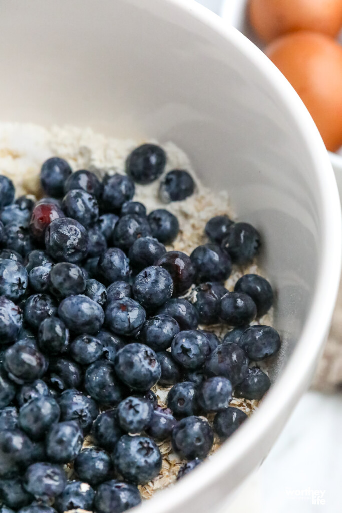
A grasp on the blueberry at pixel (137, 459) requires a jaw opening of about 1.5 cm.
